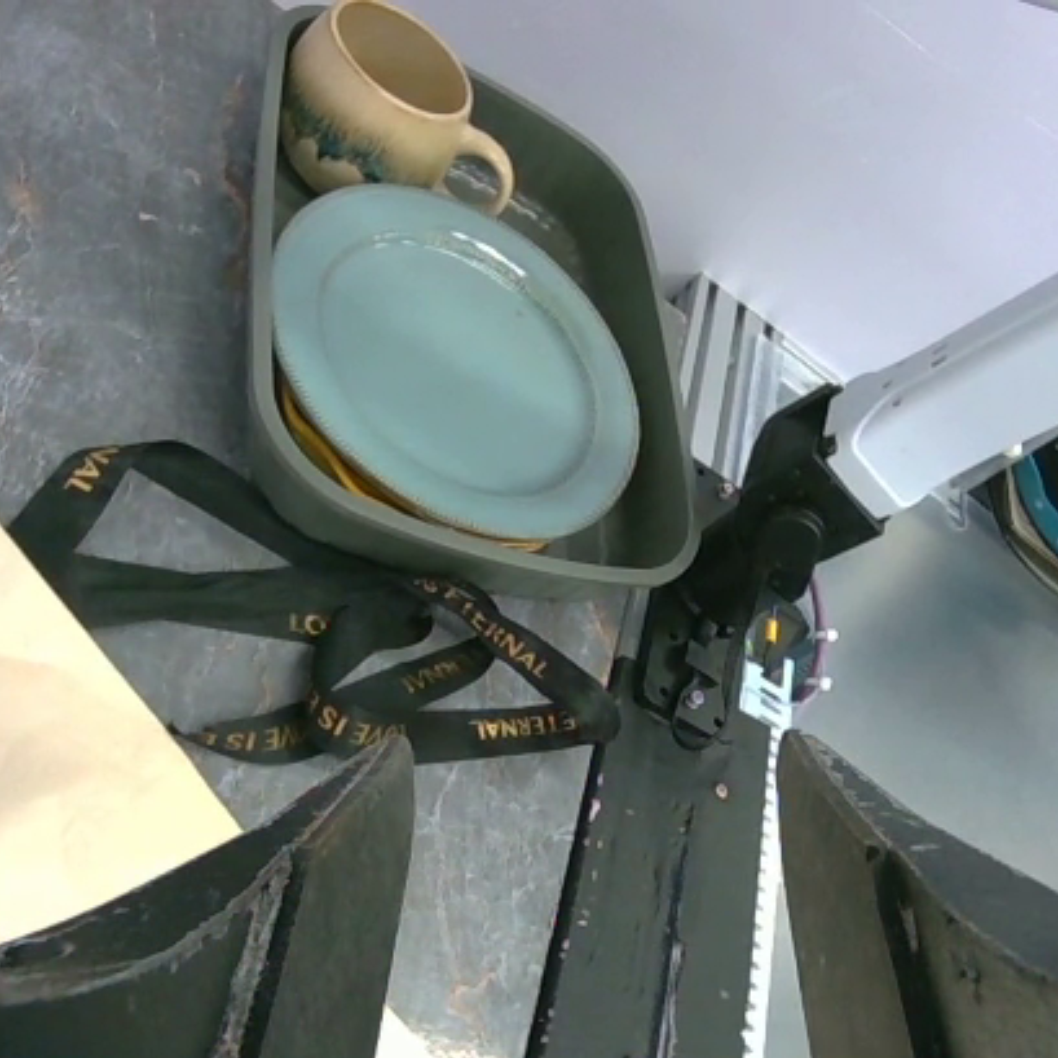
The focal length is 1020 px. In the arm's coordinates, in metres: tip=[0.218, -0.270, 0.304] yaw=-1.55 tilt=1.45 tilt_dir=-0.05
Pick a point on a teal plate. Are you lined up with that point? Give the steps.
Teal plate: at (448, 360)
Going straight down, the gripper lands at: (152, 1042)
Offset right in the image ≈ 0.070 m
Offset up in the image ≈ 0.351 m
Image right, in the arm's axes = (cos(yaw), sin(yaw)) = (cos(-1.55), sin(-1.55)) = (0.021, -1.000)
Image up, in the arm's axes = (-sin(yaw), cos(yaw)) = (1.000, 0.021)
Move = offset right · image right + offset up · image up = 0.070 · (0.021, -1.000) + 0.351 · (1.000, 0.021) = (0.352, -0.063) m
Target = tip + move = (0.218, -0.270) + (0.352, -0.063) = (0.570, -0.333) m
Distance to move = √(0.352² + (-0.063)²) = 0.358 m
Lined up (within 0.02 m)? 0.358 ≥ 0.02, so no
